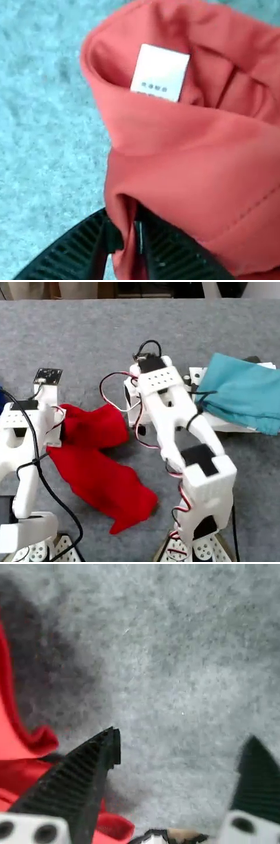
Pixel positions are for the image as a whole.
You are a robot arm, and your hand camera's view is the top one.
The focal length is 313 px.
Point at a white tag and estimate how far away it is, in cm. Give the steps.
Position in the image: (161, 72)
Edges: (135, 66), (184, 79)
Apparent span = √((184 − 135)² + (79 − 66)²) = 51 px
Physical span ≈ 1.7 cm
Depth = focal length × physical span / apparent span = 313 × 1.7 / 51 = 10.4 cm
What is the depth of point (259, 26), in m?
0.100
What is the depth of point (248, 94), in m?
0.108
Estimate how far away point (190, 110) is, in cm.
10.1
